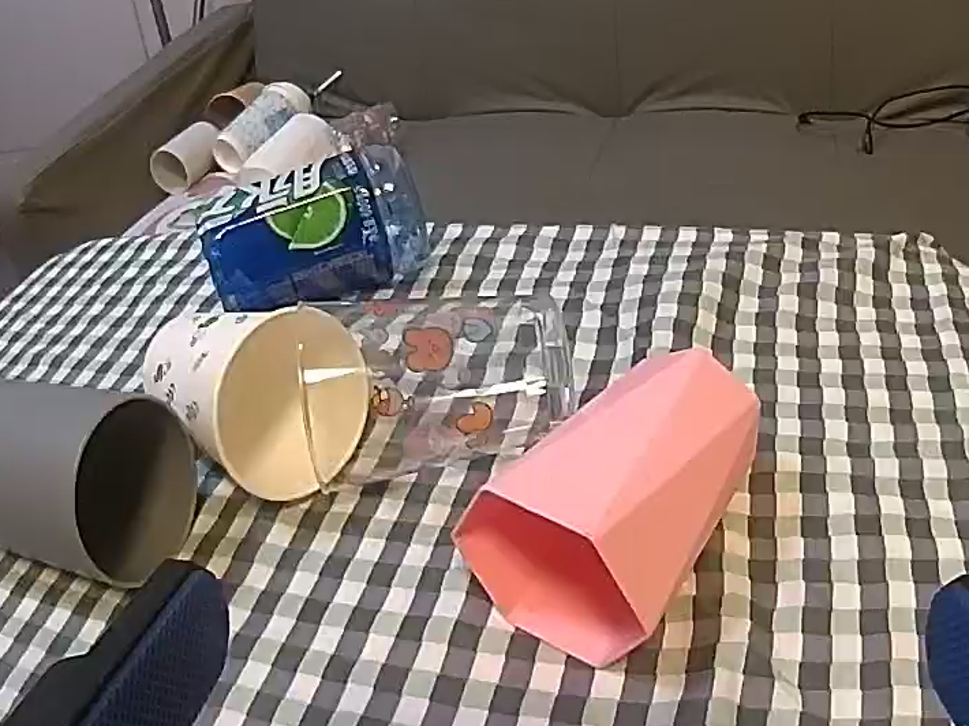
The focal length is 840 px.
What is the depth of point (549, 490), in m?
0.228
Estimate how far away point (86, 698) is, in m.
0.069
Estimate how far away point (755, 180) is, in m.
0.931
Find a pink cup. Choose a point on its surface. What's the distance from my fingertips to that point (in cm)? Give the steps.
Where the fingertips would meet: at (587, 559), depth: about 12.9 cm
Pink cup: at (613, 505), depth: about 22.5 cm
Forward = object depth - fingertip depth = 22.5 - 12.9 = 9.6 cm
Right of the fingertips: about 0.8 cm
Down from the fingertips: about 1.2 cm
Straight-line distance = sqrt(forward^2 + right^2 + down^2) = sqrt(9.6^2 + 0.8^2 + 1.2^2) = 9.7 cm
